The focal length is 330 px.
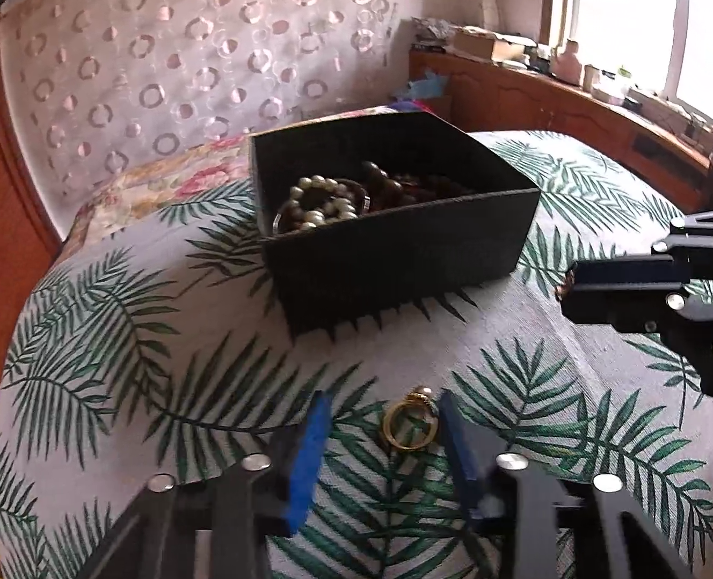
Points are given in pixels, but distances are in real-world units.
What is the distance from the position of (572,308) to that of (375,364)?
3.43 inches

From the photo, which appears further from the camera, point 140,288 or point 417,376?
point 140,288

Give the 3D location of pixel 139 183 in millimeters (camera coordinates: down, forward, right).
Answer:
(-399, 968, -790)

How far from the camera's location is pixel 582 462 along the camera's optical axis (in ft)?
0.320

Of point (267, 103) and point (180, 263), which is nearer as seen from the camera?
point (180, 263)

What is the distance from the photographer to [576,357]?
13.2 centimetres

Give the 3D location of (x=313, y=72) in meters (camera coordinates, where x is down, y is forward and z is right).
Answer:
(-1.305, 1.659, -0.280)

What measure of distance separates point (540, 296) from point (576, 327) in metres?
0.027

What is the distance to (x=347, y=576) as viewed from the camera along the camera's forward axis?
8.0cm

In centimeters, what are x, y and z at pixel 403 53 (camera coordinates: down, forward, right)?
(-156.4, 175.1, 26.6)

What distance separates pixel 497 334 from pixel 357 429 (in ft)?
0.261

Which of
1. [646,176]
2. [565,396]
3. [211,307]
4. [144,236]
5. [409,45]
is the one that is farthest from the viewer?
[409,45]

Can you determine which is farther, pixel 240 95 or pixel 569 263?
pixel 240 95

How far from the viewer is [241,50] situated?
1402 mm

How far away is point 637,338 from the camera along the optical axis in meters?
0.135

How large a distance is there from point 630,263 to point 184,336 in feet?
0.703

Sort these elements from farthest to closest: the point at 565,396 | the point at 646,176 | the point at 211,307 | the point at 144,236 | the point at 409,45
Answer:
the point at 409,45 > the point at 646,176 > the point at 144,236 > the point at 211,307 > the point at 565,396

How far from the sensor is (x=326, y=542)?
0.294 feet

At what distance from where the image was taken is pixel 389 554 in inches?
3.35

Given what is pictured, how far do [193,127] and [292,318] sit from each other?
1960 mm

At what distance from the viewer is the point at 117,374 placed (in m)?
0.142

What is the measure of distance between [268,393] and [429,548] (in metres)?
0.090

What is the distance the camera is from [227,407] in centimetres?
12.9
